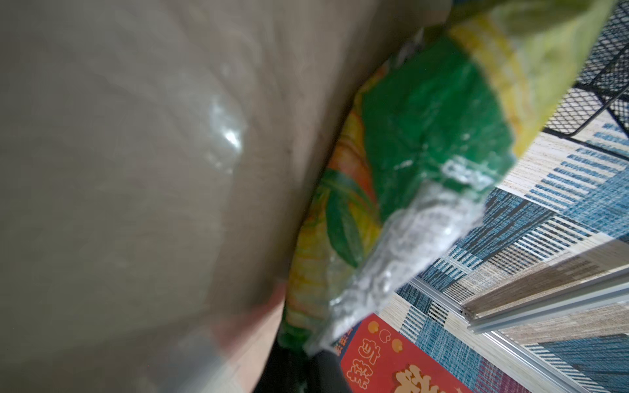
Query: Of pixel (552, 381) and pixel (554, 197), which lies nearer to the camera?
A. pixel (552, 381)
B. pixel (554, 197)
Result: B
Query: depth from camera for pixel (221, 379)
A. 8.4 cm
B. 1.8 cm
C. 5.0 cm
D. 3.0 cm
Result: A
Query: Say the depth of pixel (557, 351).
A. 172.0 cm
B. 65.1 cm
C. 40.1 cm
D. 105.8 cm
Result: B
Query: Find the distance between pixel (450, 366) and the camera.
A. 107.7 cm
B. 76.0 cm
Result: B
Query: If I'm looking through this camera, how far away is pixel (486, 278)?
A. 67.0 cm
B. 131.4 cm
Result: A
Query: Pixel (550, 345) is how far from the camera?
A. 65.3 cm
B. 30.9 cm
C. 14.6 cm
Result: A
